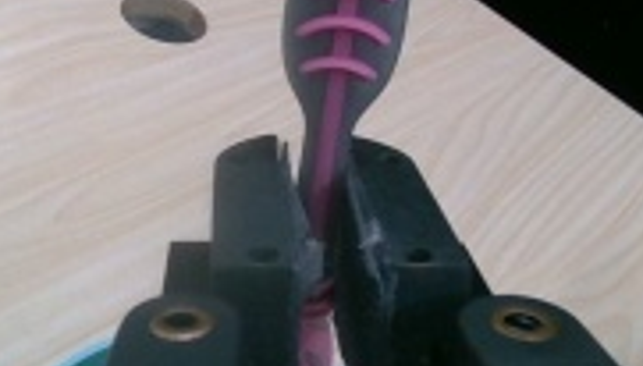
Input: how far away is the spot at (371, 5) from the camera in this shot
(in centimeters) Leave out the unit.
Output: 9.4
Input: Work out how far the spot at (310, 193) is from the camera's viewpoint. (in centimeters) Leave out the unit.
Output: 10.2
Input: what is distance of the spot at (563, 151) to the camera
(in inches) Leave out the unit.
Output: 18.5
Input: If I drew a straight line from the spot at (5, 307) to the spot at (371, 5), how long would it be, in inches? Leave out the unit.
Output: 8.5
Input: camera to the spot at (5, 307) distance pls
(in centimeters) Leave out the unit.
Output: 26.2
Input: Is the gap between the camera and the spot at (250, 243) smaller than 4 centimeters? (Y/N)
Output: N
